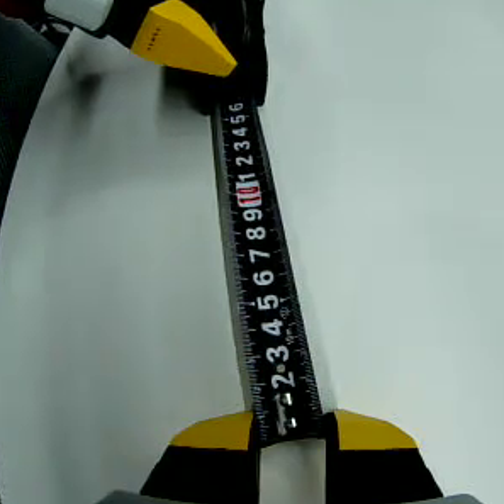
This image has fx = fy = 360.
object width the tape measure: 0.02 m
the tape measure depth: 0.12 m
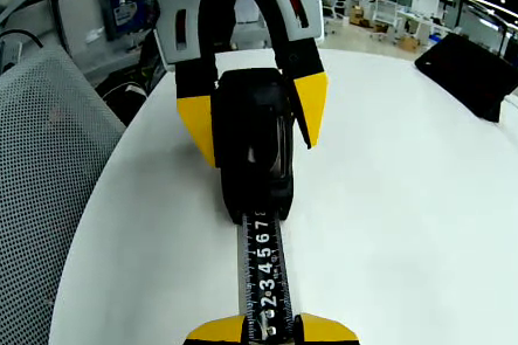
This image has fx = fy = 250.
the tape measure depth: 0.13 m
